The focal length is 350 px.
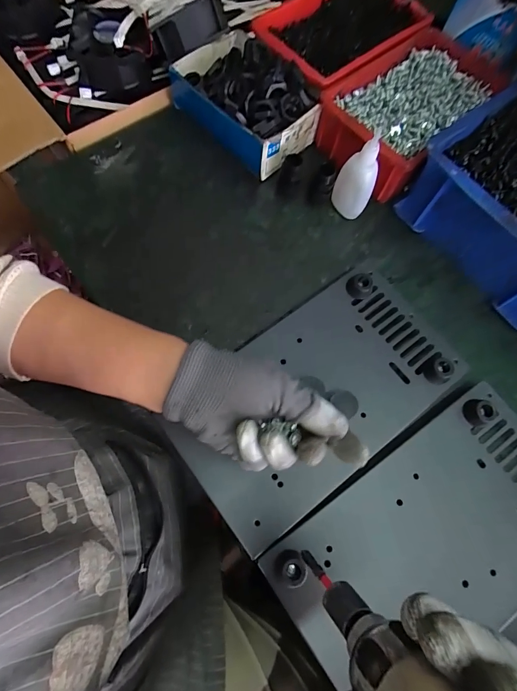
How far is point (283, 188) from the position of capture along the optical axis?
1.336 feet

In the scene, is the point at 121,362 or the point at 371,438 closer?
the point at 121,362

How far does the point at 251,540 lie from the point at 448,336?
0.276 meters

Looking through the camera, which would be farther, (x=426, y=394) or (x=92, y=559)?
(x=426, y=394)

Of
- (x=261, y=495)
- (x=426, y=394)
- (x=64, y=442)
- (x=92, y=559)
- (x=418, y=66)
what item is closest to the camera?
(x=92, y=559)

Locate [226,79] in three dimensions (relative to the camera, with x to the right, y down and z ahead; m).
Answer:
(-0.036, -0.285, 0.390)

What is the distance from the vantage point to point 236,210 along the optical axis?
0.413m

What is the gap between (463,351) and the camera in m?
0.366

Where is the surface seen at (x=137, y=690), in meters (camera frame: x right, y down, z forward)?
(-0.124, 0.353, 0.326)

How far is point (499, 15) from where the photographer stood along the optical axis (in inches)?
16.39

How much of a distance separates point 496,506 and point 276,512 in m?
0.189

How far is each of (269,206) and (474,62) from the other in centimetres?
29.7

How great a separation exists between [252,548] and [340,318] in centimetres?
22.6

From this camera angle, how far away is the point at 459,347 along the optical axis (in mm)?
366

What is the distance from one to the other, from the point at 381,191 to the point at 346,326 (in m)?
0.174

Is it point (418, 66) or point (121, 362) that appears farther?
point (418, 66)

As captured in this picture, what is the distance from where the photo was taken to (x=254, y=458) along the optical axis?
0.244 metres

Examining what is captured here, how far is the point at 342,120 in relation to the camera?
15.39 inches

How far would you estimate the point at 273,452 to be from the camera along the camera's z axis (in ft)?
0.763

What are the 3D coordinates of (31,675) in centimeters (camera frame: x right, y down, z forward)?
(-11.9, 17.2, 16.3)

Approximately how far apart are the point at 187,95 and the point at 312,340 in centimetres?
32.2

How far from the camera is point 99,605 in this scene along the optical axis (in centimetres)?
20.5

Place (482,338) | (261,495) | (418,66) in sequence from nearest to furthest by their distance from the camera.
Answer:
(261,495) → (482,338) → (418,66)
